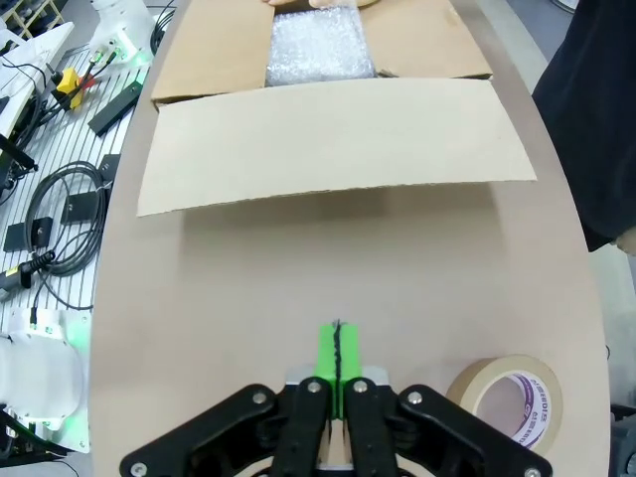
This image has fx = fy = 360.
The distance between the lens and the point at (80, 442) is 17 inches.
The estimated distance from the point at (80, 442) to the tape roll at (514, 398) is 24 inches.
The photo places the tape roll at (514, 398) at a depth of 12 inches.
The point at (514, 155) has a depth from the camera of 10 inches.
